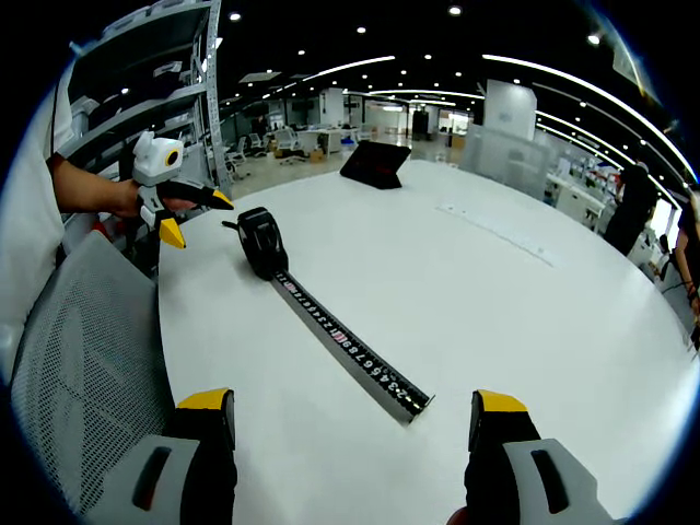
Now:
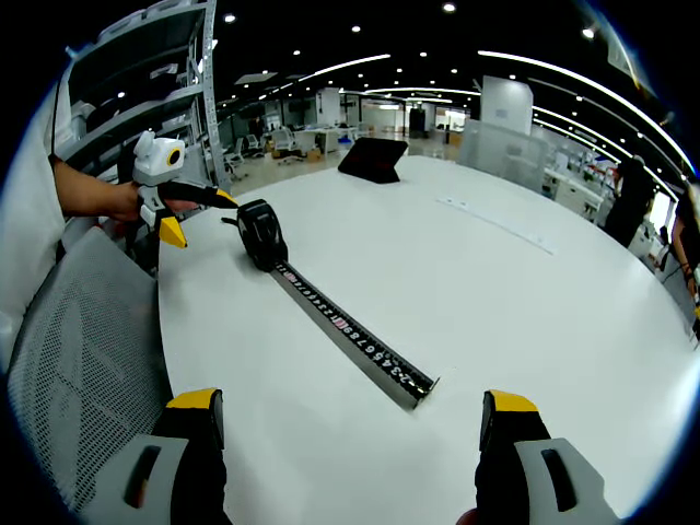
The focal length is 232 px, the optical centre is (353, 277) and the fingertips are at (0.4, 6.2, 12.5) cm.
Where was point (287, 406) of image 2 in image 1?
[287, 415]
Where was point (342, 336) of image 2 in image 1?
[341, 350]
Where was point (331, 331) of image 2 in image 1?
[330, 345]
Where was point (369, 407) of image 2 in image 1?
[366, 420]
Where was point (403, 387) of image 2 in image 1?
[399, 403]
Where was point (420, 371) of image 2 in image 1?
[417, 387]
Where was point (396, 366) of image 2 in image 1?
[393, 382]
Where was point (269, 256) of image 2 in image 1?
[269, 265]
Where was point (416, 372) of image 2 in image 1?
[413, 388]
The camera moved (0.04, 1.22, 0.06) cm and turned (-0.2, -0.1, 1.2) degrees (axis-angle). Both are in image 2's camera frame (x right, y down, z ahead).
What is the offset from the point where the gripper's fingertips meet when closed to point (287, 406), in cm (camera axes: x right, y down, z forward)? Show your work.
In image 1: (287, 415)
Lens distortion: too large to triangulate
Depth ≈ 15.8 cm
Right of the camera ≈ -5.3 cm
Down from the camera ≈ 10.2 cm
Offset = (right, down, depth) − fingertips = (-5.3, 10.2, 15.8) − (0.4, 6.2, 12.5) = (-5.7, 4.0, 3.3) cm
Is that point where the fingertips would close? no
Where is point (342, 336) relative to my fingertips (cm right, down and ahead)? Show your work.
In image 1: (341, 350)
Lens distortion: too large to triangulate
Depth ≈ 19.8 cm
Right of the camera = (x − centre x) × depth ÷ focal length = (342 − 353) × 19.8 ÷ 232 = -0.9 cm
Down from the camera = (y − centre y) × depth ÷ focal length = (336 − 277) × 19.8 ÷ 232 = 5.0 cm
Offset = (right, down, depth) − fingertips = (-0.9, 5.0, 19.8) − (0.4, 6.2, 12.5) = (-1.3, -1.2, 7.3) cm
Is that point where the fingertips would close? no
